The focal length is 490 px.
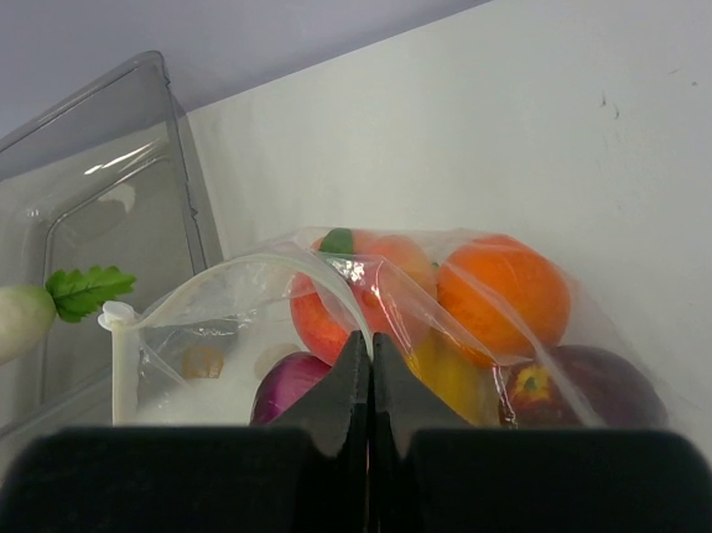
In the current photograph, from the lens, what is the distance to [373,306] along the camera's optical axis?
0.712 ft

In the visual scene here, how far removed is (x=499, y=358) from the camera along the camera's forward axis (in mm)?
248

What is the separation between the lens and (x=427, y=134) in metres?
0.461

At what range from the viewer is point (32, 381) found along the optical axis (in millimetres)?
480

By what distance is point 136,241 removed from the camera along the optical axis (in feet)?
1.781

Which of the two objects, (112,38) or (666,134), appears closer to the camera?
(666,134)

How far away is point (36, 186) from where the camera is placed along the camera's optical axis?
63.7cm

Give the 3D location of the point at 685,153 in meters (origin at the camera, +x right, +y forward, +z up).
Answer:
(0.243, 0.348, 0.083)

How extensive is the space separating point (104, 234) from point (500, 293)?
1.614 feet

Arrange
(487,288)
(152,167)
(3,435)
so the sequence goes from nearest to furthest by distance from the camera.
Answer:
(487,288)
(3,435)
(152,167)

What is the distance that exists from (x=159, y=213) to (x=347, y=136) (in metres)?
0.230

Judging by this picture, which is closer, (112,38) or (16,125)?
(112,38)

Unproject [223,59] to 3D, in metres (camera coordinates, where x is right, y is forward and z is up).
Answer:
(-0.162, 0.609, 0.254)

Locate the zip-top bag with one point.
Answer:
(229,304)

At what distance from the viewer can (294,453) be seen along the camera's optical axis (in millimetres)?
35

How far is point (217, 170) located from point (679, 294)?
0.464 meters

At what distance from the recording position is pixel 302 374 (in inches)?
9.18

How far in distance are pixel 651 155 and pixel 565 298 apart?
177 mm
